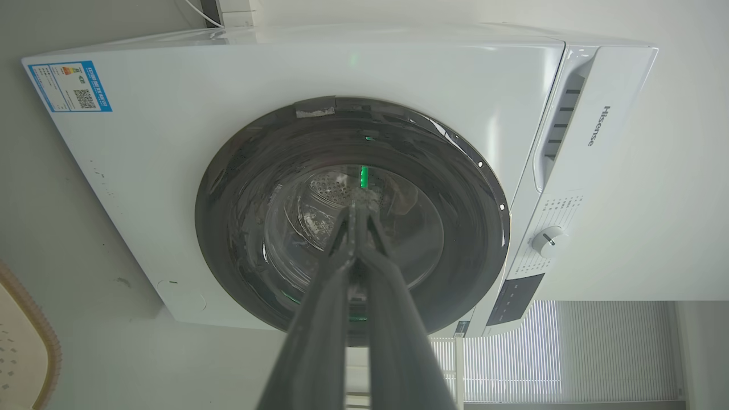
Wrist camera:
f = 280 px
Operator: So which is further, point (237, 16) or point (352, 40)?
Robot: Point (237, 16).
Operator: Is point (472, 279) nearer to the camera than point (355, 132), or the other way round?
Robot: Point (355, 132).
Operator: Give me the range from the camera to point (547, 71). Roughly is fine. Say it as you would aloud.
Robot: Thirty-three centimetres.
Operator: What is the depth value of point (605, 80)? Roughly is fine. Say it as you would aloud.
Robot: Thirty-four centimetres.
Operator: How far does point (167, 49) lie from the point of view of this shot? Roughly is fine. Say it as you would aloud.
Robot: Thirty-four centimetres.
